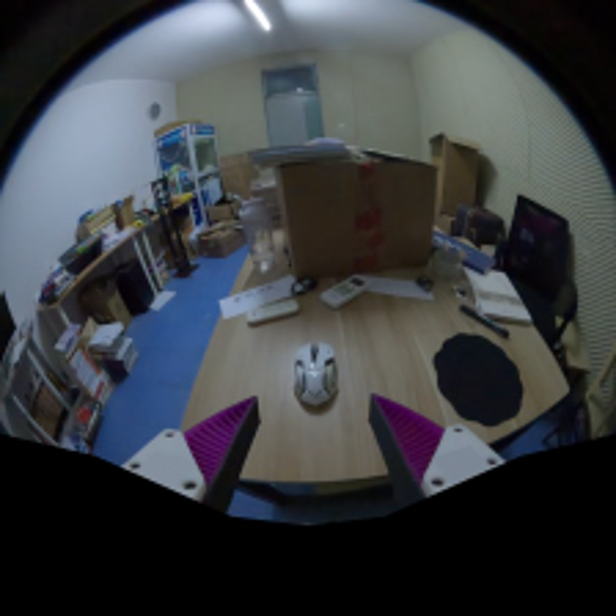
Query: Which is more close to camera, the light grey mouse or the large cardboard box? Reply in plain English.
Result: Of the light grey mouse and the large cardboard box, the shallower in depth is the light grey mouse.
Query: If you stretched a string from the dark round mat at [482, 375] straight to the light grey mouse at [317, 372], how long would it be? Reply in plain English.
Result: Going straight from the dark round mat to the light grey mouse covers 30.9 cm.
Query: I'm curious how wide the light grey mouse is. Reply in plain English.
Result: A grasp on the light grey mouse requires a jaw opening of about 6.4 cm.
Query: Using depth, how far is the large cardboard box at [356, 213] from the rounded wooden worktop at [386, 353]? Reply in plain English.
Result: A string stretched from the large cardboard box to the rounded wooden worktop would measure 34.2 cm.
